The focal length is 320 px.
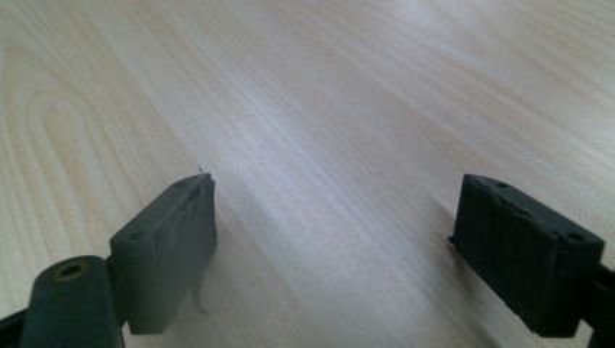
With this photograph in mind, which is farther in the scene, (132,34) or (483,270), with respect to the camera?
(132,34)

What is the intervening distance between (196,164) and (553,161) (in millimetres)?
133

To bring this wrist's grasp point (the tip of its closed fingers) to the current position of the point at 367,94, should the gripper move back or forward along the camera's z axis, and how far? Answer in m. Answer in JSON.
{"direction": "forward", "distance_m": 0.021}

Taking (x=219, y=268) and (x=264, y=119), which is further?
(x=264, y=119)

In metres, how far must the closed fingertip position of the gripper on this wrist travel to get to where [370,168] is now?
0.017

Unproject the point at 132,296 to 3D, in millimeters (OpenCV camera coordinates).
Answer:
(-33, 24, 60)

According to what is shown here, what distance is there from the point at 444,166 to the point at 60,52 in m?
0.178

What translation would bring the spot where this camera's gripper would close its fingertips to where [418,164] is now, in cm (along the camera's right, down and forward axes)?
(3.2, -1.0, 0.4)

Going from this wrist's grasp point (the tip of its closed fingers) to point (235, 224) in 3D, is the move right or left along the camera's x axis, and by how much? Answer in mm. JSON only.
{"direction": "left", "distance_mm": 33}

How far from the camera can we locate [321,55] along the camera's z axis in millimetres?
144

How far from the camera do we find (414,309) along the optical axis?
3.64 inches

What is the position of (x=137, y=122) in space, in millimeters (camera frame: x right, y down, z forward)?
(-69, -21, 127)

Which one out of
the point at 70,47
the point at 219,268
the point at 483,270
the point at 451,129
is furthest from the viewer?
the point at 70,47

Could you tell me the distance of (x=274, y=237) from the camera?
0.339 ft

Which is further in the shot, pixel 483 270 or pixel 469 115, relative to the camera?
pixel 469 115

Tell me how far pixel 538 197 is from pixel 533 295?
0.201ft

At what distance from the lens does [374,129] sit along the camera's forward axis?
0.124 meters

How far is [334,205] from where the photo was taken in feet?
0.357

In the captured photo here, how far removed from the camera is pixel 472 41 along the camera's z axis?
0.149 m

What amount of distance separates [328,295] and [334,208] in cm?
2.8

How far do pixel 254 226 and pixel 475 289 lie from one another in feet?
0.234

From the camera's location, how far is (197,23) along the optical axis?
0.156 metres

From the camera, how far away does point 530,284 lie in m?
0.063

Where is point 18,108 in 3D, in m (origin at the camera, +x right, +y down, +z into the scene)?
(-0.120, -0.027, 0.130)

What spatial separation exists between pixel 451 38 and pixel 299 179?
10.5 centimetres

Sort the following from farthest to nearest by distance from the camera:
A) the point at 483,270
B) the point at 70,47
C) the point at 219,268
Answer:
the point at 70,47, the point at 219,268, the point at 483,270

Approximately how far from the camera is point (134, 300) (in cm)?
6.1
